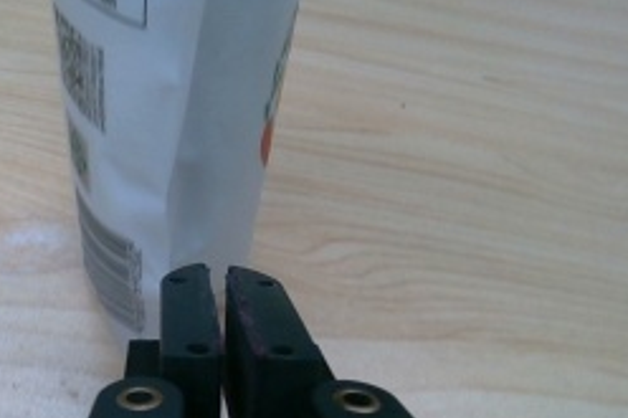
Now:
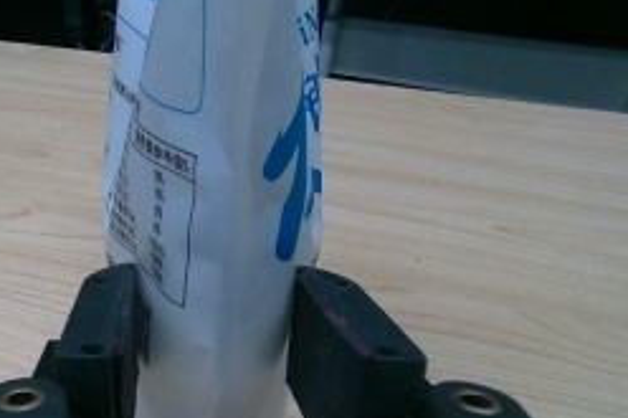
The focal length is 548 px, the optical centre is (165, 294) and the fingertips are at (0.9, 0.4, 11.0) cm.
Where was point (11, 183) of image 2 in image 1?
out of view
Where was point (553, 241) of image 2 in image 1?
[543, 93]
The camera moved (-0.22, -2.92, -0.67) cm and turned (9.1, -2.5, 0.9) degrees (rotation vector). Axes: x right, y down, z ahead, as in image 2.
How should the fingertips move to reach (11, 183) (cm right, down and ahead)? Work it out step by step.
Same point in image 1: out of view, so can't triangulate
Depth ≈ 29.5 cm
Right of the camera = (x − centre x) × depth ÷ focal length = (11 − 165) × 29.5 ÷ 548 = -8.3 cm
Down from the camera = (y − centre y) × depth ÷ focal length = (183 − 294) × 29.5 ÷ 548 = -6.0 cm
Offset = (right, down, depth) − fingertips = (-8.3, -6.0, 29.5) − (0.9, 0.4, 11.0) = (-9.2, -6.4, 18.5) cm
Between the fingers? no
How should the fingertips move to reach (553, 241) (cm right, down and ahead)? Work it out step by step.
Same point in image 1: (543, 93)
Lens distortion: small
With the camera's turn undone = (543, 93) rotated by (-9.1, 2.5, -0.9) degrees = (559, 177)
Parallax in y = 177 − 241 = -64 px
Pixels from centre = 177 − 294 = -117 px
Depth = (focal length × move down − pixels from centre × move ahead) ÷ parallax = (548 × (-2.92) − (-117) × (-0.67)) ÷ (-64) = (-1600.16 − 78.39) ÷ (-64) = -1678.55 ÷ (-64) = 26.2 cm
Right of the camera ≈ 18.7 cm
Down from the camera ≈ -2.5 cm
Offset = (right, down, depth) − fingertips = (18.7, -2.5, 26.2) − (0.9, 0.4, 11.0) = (17.8, -2.9, 15.2) cm
Between the fingers? no
